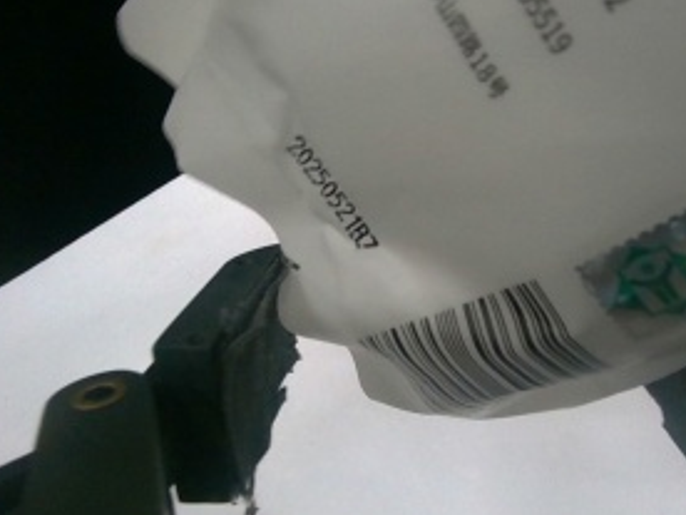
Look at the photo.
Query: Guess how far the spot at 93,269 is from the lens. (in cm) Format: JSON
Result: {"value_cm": 36.7}
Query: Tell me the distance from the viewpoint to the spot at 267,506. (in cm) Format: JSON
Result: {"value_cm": 17.7}
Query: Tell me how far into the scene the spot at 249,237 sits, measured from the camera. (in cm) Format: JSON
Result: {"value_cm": 34.6}
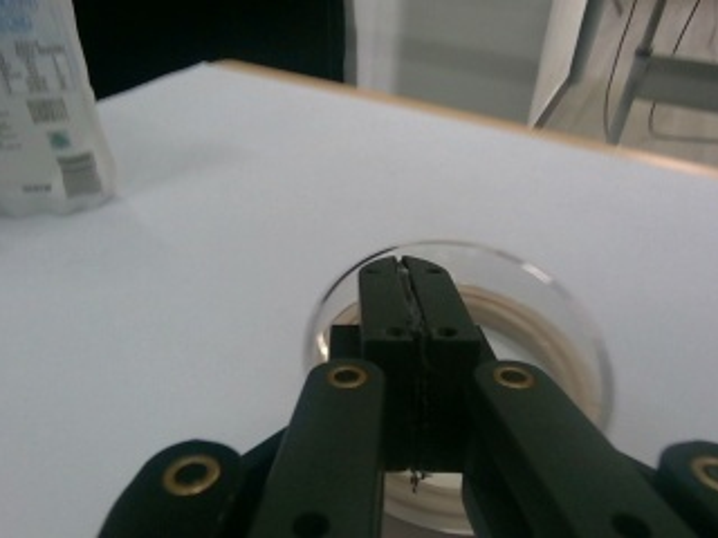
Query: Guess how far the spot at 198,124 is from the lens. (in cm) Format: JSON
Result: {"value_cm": 47.6}
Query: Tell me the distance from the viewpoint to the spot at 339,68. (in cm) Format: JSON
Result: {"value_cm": 172.9}
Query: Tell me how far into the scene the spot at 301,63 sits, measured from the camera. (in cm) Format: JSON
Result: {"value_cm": 156.4}
